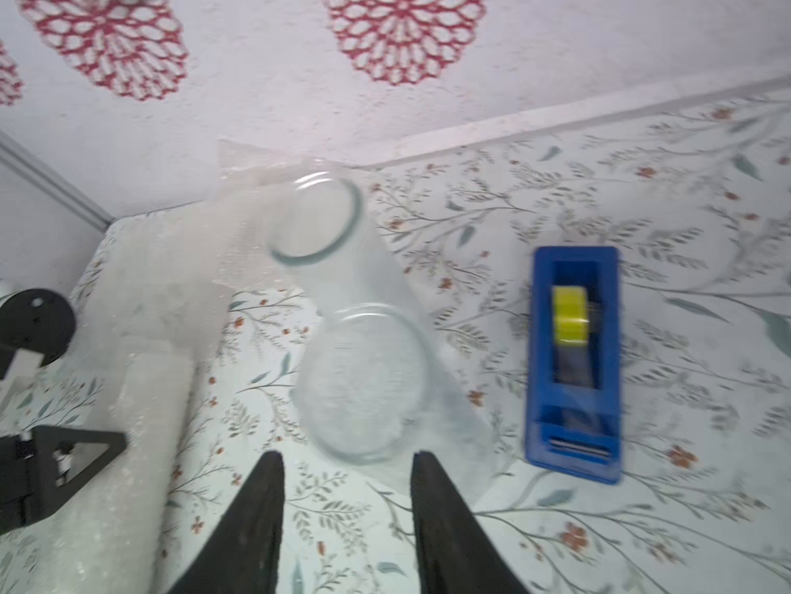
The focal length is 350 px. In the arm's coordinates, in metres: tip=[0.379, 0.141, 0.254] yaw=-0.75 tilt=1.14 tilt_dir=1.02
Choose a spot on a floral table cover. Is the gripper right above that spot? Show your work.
Floral table cover: pixel (716, 188)
Where the gripper would land: (471, 525)
Gap right in the picture ≈ 0.264 m
Gap up in the picture ≈ 0.236 m
Picture right, in the arm's axes = (cos(yaw), sin(yaw)) = (cos(-0.75), sin(-0.75)) = (0.732, -0.682)
Picture up, in the arm's axes = (-sin(yaw), cos(yaw)) = (0.682, 0.732)
Move = gap right × picture right + gap up × picture up = 0.264 × (0.732, -0.682) + 0.236 × (0.682, 0.732) = (0.354, -0.007) m
Goal = tip + move = (0.379, 0.141) + (0.354, -0.007) = (0.733, 0.134) m
Distance to move = √(0.354² + (-0.007)²) = 0.354 m
Lined up (within 0.02 m)? 0.354 ≥ 0.02, so no
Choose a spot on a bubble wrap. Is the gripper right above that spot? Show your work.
Bubble wrap: pixel (104, 527)
Where the gripper would land: (471, 525)
Gap right in the picture ≈ -0.311 m
Gap up in the picture ≈ -0.002 m
Picture right, in the arm's axes = (cos(yaw), sin(yaw)) = (cos(-0.75), sin(-0.75)) = (0.732, -0.682)
Picture up, in the arm's axes = (-sin(yaw), cos(yaw)) = (0.682, 0.732)
Move = gap right × picture right + gap up × picture up = -0.311 × (0.732, -0.682) + (-0.002) × (0.682, 0.732) = (-0.229, 0.211) m
Goal = tip + move = (0.379, 0.141) + (-0.229, 0.211) = (0.150, 0.352) m
Distance to move = √((-0.229)² + 0.211²) = 0.311 m
Lined up (within 0.02 m)? 0.311 ≥ 0.02, so no
